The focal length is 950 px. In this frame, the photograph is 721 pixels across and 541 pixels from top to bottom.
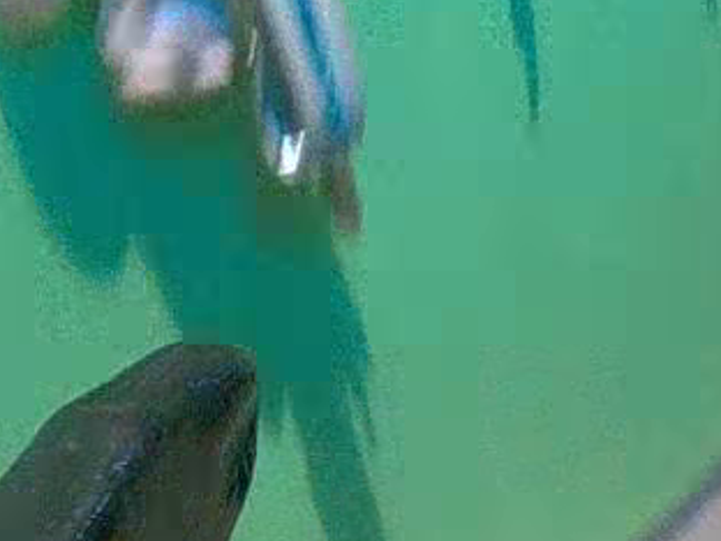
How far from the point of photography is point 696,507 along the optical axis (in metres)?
0.371

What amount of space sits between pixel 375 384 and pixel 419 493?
0.039m

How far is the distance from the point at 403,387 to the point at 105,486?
6.39 inches

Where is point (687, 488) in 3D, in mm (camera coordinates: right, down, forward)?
(129, 87, 356)

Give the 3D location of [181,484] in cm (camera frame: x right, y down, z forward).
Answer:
(-1.5, 1.8, 8.1)

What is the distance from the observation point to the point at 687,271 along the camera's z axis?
31.7 centimetres

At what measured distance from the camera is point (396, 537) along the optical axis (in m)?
0.240

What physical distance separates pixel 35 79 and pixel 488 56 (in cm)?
11.1

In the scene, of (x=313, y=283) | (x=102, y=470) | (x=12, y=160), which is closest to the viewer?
(x=102, y=470)

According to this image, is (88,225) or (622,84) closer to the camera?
(88,225)

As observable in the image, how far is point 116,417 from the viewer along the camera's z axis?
80 millimetres

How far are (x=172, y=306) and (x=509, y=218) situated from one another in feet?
0.328

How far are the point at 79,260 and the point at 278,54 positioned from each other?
4.9 centimetres

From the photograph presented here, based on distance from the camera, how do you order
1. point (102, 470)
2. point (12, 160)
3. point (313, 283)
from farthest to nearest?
1. point (313, 283)
2. point (12, 160)
3. point (102, 470)

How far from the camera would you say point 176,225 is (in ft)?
0.576

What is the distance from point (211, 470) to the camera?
0.291 ft

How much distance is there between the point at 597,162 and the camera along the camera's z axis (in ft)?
0.872

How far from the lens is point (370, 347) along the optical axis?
22.0 centimetres

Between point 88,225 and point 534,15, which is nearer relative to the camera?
point 88,225

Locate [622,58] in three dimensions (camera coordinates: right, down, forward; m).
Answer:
(0.075, -0.060, 0.264)

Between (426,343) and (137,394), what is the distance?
0.500 ft

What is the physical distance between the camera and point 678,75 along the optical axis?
0.286 meters

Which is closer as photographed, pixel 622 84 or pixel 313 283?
pixel 313 283
